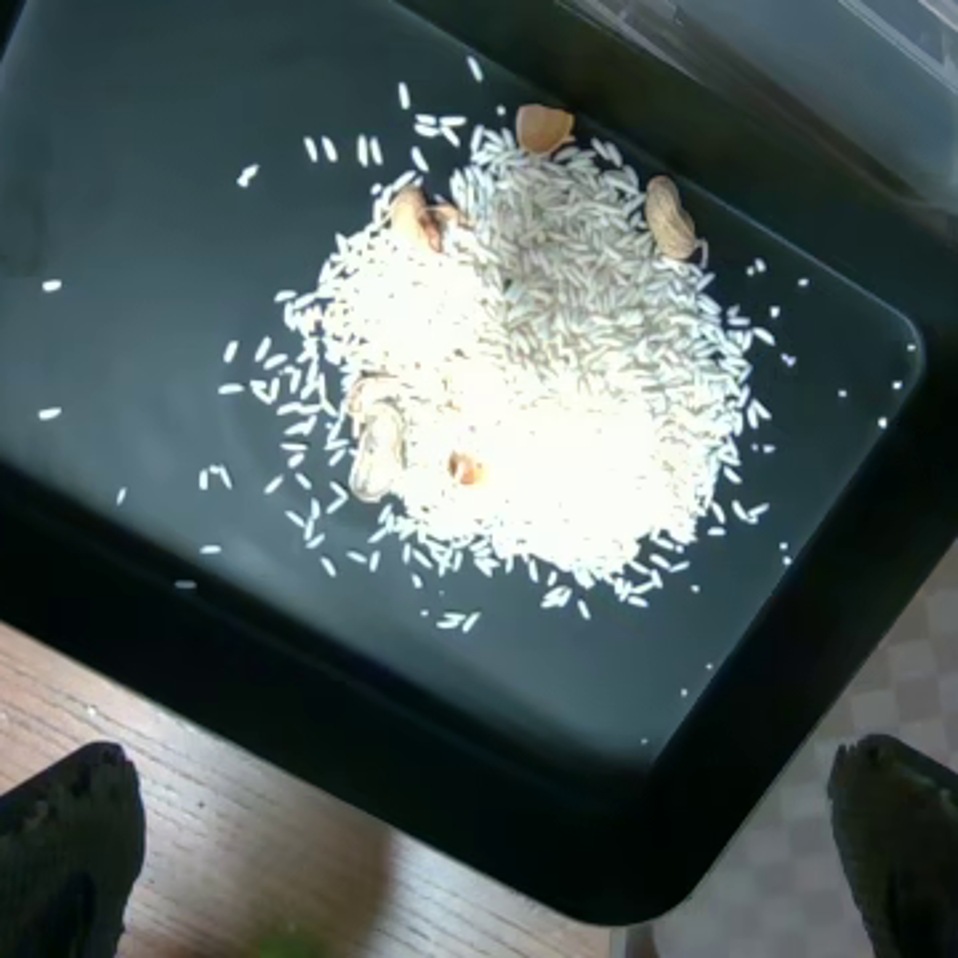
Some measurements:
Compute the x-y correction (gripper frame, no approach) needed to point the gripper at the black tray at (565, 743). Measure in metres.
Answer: Right by 0.026m / down by 0.110m
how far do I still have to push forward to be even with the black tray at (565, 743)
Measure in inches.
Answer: 4.9in
